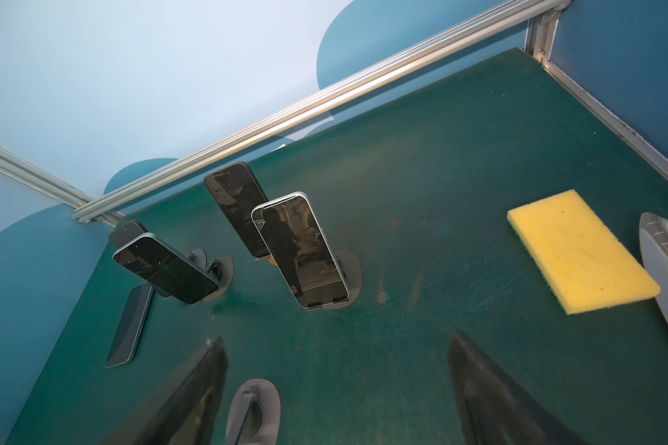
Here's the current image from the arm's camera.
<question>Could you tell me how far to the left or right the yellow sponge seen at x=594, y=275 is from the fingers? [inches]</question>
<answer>Right: 10.1 in.</answer>
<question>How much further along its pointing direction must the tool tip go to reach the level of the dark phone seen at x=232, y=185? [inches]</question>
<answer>10.2 in.</answer>
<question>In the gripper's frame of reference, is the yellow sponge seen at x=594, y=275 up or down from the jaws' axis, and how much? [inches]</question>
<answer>Down: 3.2 in.</answer>
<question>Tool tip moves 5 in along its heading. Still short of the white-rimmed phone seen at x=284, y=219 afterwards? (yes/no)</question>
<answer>Yes.</answer>
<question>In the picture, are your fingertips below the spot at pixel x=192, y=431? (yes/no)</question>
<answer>No.</answer>
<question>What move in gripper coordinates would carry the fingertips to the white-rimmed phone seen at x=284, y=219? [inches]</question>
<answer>Left: 2.0 in, down: 2.0 in, forward: 7.2 in.</answer>
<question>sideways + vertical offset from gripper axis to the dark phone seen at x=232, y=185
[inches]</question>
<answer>Left: 5.3 in, down: 1.8 in.</answer>
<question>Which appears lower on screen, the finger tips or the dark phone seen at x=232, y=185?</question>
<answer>The finger tips.</answer>
